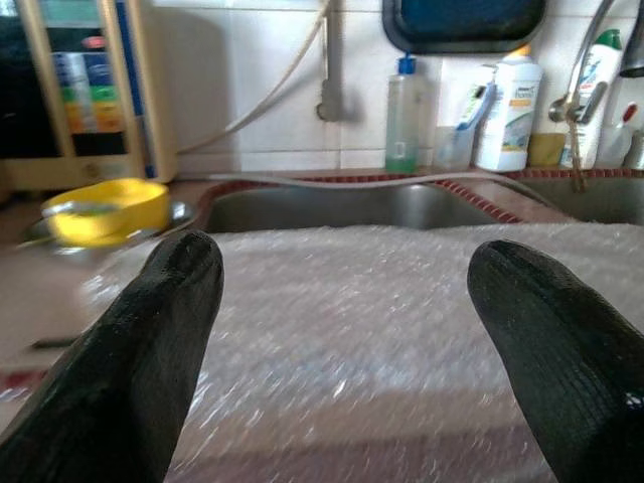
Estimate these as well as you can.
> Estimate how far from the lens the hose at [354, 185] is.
0.701 m
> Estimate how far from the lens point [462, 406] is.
0.260 m
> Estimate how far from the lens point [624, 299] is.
0.300 m
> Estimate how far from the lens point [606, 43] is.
0.716 m
